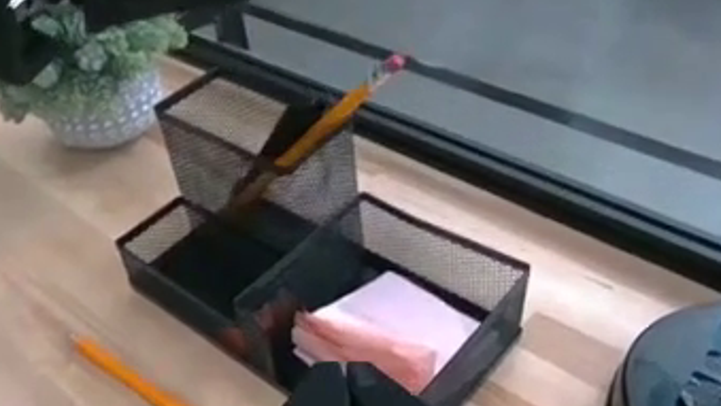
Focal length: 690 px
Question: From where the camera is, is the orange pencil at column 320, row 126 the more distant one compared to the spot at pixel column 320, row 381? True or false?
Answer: true

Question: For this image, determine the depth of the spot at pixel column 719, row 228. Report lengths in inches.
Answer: 65.8 in

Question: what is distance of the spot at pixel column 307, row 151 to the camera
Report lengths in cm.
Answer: 34.9 cm

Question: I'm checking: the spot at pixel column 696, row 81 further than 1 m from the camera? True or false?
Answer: true

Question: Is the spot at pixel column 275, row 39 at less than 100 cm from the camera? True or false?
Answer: false

